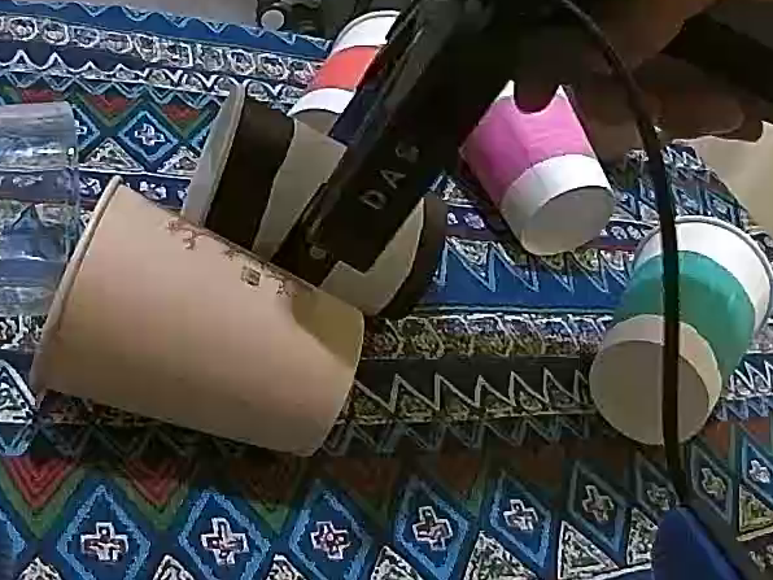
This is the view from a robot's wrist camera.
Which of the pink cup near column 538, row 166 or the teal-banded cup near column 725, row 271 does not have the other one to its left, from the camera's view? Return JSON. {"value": "the pink cup"}
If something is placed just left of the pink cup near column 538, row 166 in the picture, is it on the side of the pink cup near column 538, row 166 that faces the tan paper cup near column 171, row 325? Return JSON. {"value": "yes"}
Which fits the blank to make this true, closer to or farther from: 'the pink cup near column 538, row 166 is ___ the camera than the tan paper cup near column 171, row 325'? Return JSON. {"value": "farther from"}
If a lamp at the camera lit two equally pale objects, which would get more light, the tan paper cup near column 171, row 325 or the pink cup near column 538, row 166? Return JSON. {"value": "the tan paper cup"}
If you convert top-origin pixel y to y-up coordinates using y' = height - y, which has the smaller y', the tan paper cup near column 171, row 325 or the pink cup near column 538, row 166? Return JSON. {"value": "the tan paper cup"}
